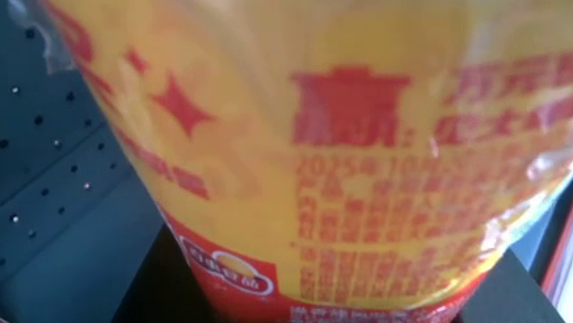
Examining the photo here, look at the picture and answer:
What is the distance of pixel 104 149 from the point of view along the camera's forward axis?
32.4 centimetres

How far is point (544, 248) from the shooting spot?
0.295 meters

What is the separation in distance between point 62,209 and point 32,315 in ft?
0.281

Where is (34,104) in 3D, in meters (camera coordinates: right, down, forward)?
(-0.159, -0.036, 0.265)

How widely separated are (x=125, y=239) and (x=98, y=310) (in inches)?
2.73

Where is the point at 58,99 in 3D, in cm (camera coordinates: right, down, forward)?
(-15.0, -4.1, 27.6)

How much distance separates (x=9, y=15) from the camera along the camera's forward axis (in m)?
0.232

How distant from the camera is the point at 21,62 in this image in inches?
9.75

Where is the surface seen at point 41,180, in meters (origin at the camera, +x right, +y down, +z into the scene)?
(-0.168, 0.013, 0.290)

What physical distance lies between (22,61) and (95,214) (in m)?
0.137

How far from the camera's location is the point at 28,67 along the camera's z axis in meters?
0.252

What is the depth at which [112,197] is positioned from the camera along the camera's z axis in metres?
0.348

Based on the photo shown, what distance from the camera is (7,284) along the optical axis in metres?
0.297

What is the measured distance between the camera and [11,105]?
0.253 m

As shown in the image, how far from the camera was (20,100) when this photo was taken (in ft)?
0.840
